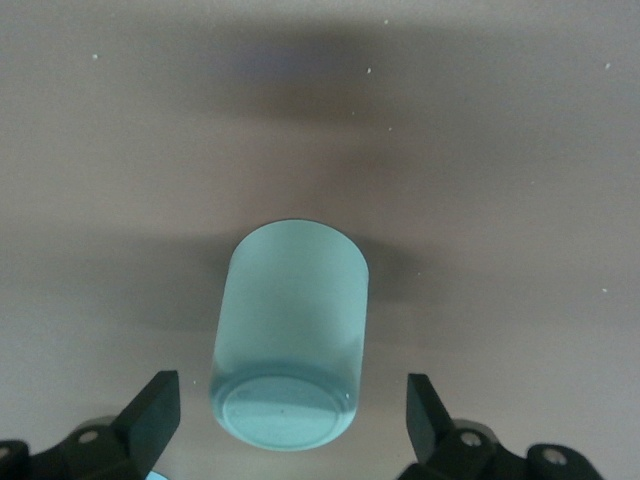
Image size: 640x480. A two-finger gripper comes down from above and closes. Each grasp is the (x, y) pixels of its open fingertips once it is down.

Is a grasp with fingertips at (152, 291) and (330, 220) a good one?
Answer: No

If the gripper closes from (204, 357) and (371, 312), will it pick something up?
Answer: Yes

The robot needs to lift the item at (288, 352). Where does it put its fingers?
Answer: [[193, 331], [386, 352]]

